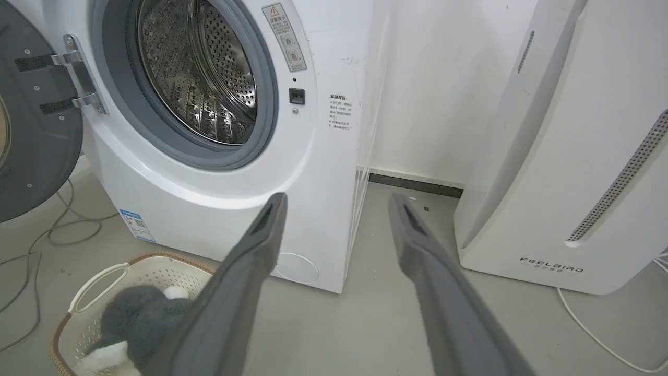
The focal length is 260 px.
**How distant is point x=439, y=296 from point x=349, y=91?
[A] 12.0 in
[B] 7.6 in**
A

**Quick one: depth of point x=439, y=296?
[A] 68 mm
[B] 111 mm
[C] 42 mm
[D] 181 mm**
A

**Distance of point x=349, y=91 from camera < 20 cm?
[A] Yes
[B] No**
B

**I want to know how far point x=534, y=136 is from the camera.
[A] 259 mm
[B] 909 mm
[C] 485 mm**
C

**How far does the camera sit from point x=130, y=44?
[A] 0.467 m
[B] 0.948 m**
A

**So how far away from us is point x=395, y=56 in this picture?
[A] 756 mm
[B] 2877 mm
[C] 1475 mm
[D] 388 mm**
A

